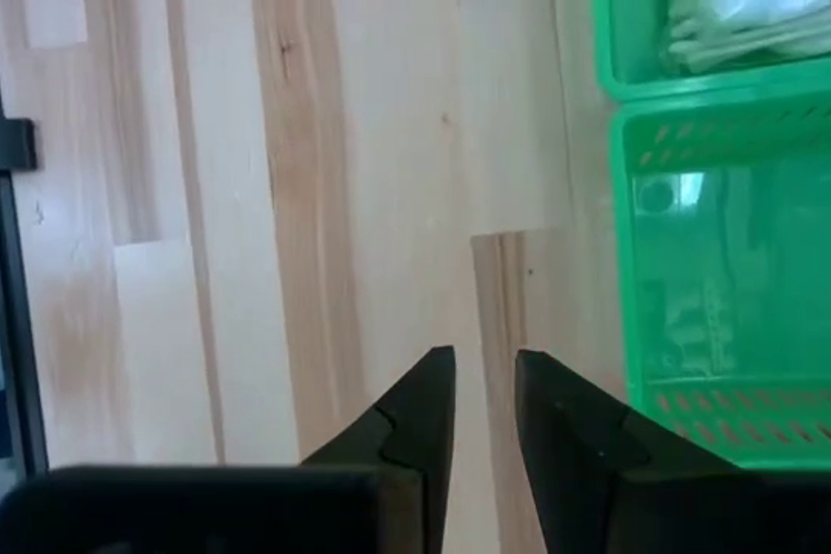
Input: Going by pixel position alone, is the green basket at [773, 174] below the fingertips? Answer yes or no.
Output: No.
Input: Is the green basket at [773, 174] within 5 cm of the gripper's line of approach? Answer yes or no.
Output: No.
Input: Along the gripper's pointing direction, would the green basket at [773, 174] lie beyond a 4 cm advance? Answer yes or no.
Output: Yes.
